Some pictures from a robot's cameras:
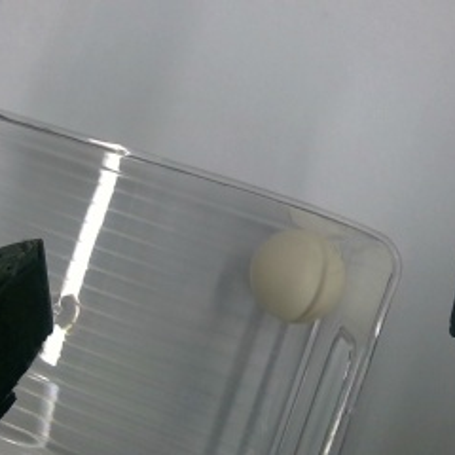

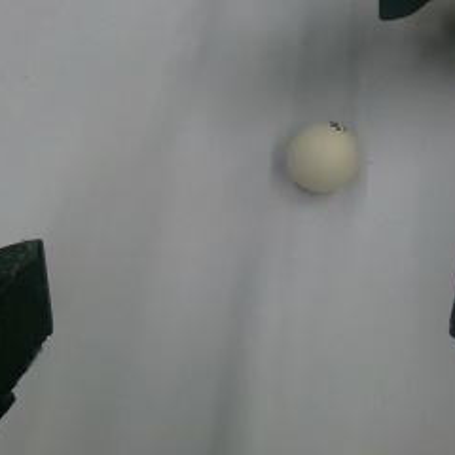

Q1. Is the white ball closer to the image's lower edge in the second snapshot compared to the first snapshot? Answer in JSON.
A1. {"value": "no"}

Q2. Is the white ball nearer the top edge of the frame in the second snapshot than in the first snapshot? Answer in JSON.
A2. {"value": "yes"}

